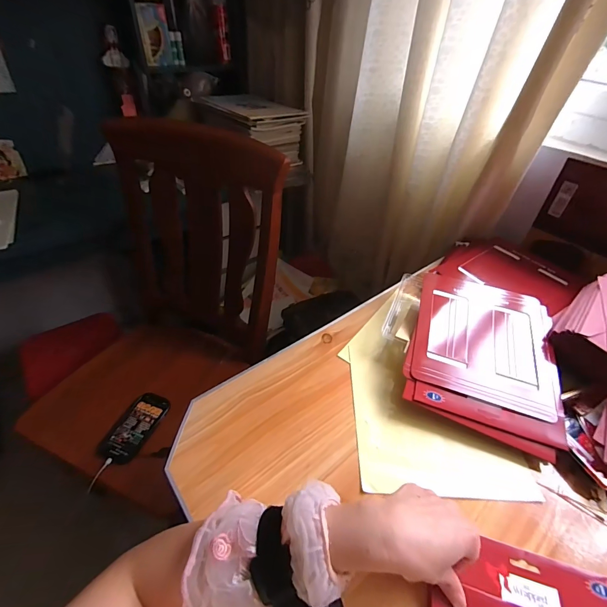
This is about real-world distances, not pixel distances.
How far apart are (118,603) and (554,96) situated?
869 millimetres

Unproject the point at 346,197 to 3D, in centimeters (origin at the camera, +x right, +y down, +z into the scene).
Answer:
(13.9, -34.6, 108.8)

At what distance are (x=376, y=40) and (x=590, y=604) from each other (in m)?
1.031

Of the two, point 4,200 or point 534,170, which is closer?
point 534,170

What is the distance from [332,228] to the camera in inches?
47.54

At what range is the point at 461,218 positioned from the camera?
0.760 metres

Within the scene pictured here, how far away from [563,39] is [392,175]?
1.342ft

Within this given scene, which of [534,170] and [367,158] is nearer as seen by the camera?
[534,170]

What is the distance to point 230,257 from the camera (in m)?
0.822

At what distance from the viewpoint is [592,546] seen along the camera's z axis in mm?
363

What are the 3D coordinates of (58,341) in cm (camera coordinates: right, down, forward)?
(-74.4, 11.5, 101.7)

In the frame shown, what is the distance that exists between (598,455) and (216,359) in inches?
30.34

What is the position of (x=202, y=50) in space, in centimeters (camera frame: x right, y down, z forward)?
(-30.9, -77.4, 102.2)

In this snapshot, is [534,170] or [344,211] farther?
[344,211]

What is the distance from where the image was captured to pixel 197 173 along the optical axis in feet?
2.421

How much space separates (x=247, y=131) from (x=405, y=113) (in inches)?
16.18

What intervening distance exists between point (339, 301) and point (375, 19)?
72.7 centimetres

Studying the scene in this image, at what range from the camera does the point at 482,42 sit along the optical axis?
65.8 centimetres

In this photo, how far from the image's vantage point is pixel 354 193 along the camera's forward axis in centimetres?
106.7

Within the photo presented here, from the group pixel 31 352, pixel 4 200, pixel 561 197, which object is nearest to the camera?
pixel 561 197

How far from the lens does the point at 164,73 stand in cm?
98.3

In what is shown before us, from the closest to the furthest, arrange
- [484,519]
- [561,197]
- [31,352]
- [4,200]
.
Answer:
[484,519], [561,197], [4,200], [31,352]

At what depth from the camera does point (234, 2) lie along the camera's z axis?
1021 millimetres
